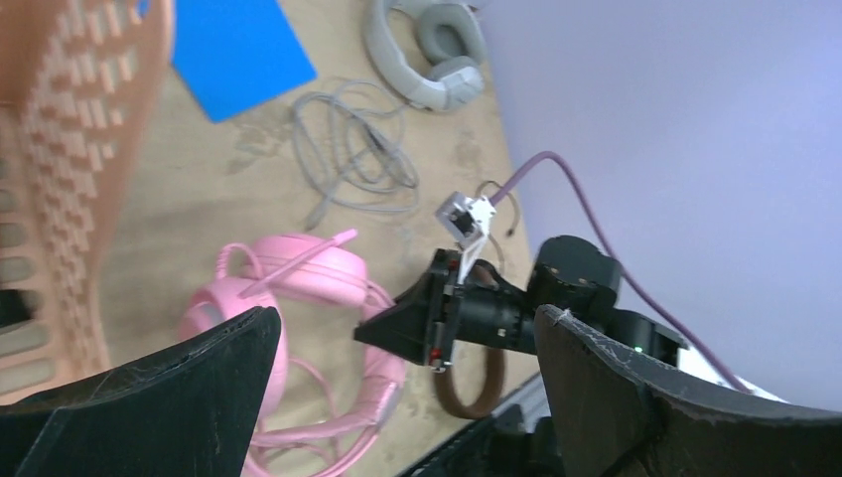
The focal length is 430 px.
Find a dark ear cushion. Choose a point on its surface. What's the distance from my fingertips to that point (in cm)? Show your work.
Where the fingertips would meet: pixel (405, 315), depth ≈ 14.8 cm
Dark ear cushion: pixel (448, 35), depth ≈ 66.5 cm
Ahead = object depth − fingertip depth = 66.5 − 14.8 = 51.7 cm
Right of the fingertips ≈ 4.0 cm
Down from the fingertips ≈ -34.9 cm
Total distance = √(ahead² + right² + down²) = √(51.7² + 4.0² + (-34.9)²) = 62.5 cm
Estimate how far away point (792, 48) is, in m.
0.588
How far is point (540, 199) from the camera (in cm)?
83.8
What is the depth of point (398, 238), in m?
0.577
